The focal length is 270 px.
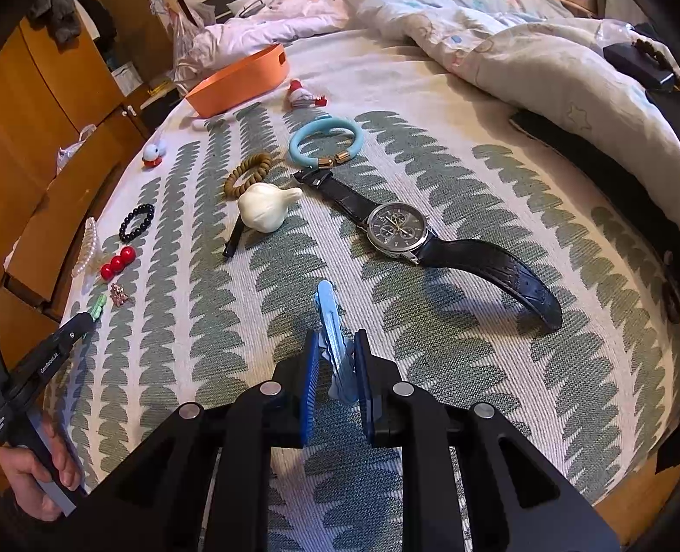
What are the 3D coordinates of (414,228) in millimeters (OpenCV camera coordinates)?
(45, -28, 156)

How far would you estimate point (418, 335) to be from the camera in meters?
0.13

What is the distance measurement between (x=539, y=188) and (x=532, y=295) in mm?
116

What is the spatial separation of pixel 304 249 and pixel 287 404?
0.362ft

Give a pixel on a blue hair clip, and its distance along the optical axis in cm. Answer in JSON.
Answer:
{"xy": [333, 331], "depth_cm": 11.4}

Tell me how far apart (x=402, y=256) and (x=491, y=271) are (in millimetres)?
56

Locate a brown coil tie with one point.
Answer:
(246, 174)

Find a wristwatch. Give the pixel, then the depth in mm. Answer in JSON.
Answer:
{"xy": [398, 229], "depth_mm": 157}

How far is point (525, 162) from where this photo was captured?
0.577ft

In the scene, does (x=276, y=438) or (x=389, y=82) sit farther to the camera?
(x=389, y=82)

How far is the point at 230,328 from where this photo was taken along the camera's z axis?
0.524 ft

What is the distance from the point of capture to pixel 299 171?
7.49 inches

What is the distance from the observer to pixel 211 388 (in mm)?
142

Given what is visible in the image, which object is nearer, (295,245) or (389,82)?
(295,245)

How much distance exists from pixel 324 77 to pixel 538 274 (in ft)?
1.35

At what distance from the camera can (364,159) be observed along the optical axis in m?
0.20

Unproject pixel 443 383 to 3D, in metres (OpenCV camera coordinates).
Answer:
(0.050, 0.052, 0.115)

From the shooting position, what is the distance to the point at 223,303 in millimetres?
169

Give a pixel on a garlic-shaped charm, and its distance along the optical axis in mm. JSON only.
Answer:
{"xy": [264, 205], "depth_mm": 155}

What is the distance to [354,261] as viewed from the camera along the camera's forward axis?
0.16 m

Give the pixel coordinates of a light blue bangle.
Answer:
(324,140)

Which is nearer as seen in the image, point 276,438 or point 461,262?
point 276,438
